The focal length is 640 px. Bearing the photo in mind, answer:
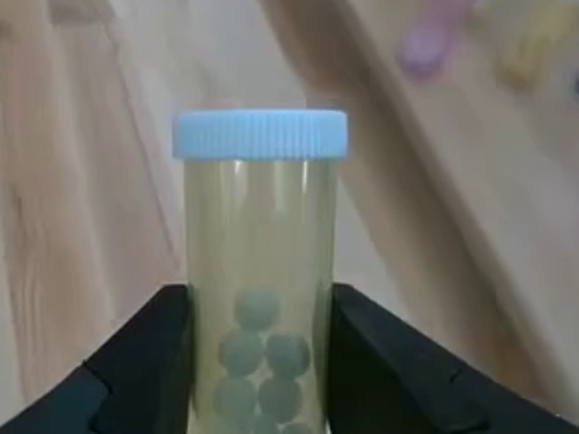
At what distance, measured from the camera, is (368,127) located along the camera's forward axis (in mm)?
371

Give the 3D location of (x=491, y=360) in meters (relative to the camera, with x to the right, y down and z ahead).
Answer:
(0.089, 0.064, 0.307)

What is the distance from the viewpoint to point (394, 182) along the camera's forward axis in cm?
35.2

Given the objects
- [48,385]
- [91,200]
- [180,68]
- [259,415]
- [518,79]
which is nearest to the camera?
[259,415]

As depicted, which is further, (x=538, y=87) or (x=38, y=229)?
(x=538, y=87)

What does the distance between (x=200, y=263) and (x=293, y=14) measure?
34.0 centimetres

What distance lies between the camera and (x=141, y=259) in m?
0.30

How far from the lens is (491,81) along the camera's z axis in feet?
1.11

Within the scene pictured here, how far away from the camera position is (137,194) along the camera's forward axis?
31.9 cm

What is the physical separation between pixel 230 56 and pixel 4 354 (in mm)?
215

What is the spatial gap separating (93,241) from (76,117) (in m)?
0.08

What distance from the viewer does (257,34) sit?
0.40 meters

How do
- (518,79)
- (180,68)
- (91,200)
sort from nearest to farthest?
1. (91,200)
2. (518,79)
3. (180,68)

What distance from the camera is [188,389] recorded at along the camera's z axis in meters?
0.09

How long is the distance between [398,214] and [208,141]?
0.833 feet

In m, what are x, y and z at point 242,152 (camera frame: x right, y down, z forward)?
(-0.007, -0.010, 0.096)

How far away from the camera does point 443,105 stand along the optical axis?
32.5cm

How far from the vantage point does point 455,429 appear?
6.4cm

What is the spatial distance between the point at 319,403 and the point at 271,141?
42mm

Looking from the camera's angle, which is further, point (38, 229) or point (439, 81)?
point (439, 81)

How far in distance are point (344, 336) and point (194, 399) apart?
1.17 inches

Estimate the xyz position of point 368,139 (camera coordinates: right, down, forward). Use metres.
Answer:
(0.042, -0.043, 0.366)
